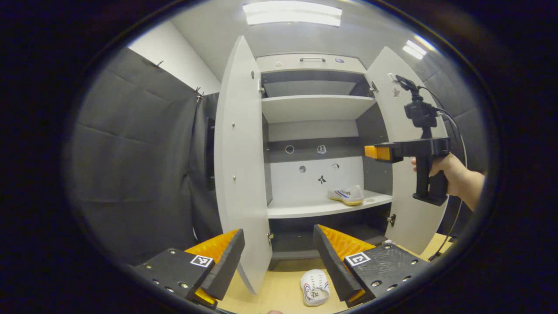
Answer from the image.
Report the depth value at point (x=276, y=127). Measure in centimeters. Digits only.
69.7
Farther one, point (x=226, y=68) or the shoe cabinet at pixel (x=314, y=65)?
shoe cabinet at pixel (x=314, y=65)
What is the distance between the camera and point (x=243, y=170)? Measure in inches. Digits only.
10.8
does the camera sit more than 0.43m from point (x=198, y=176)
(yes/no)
yes
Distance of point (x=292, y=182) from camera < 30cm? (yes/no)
no
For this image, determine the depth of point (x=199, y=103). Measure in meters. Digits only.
1.149
